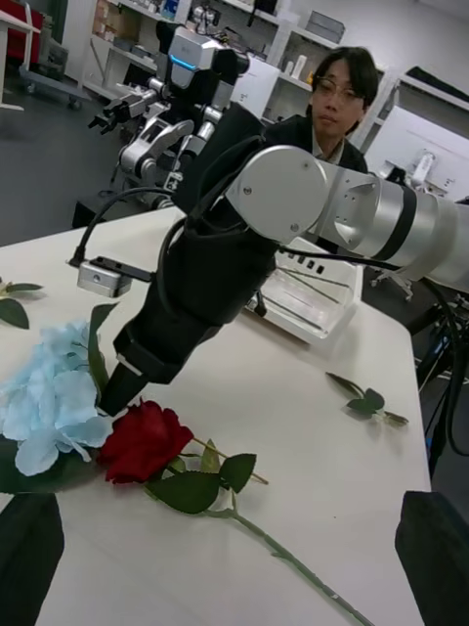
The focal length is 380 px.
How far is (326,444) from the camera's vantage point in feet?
1.69

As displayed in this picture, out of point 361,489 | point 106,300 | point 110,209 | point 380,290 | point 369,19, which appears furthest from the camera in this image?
point 369,19

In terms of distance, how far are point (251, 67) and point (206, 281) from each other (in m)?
2.84

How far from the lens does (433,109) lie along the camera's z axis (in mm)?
4873

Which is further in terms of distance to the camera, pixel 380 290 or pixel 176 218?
pixel 380 290

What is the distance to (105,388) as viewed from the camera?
1.157ft

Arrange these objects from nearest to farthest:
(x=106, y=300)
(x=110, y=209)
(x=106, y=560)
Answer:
1. (x=106, y=560)
2. (x=106, y=300)
3. (x=110, y=209)

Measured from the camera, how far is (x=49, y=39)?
17.936 ft

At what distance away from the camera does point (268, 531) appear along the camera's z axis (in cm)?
37.7

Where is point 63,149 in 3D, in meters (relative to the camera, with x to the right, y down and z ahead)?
(-1.585, -1.537, 3.558)

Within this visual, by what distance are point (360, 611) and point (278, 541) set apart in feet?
0.30

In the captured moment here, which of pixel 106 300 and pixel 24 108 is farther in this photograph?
pixel 24 108

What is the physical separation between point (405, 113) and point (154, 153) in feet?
5.16

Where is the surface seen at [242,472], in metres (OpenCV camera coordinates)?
(0.010, 0.150, 0.358)

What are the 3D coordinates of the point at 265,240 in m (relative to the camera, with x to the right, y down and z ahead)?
(0.026, -0.058, 0.307)

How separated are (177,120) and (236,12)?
417.6 centimetres

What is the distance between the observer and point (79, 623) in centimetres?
26.4

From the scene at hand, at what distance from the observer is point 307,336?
0.69 meters

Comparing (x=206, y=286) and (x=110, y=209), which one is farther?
(x=110, y=209)

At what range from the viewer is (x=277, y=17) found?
16.143 ft

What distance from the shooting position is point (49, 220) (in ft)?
7.81

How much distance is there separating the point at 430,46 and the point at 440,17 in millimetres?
292

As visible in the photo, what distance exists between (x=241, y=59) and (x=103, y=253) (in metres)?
1.70
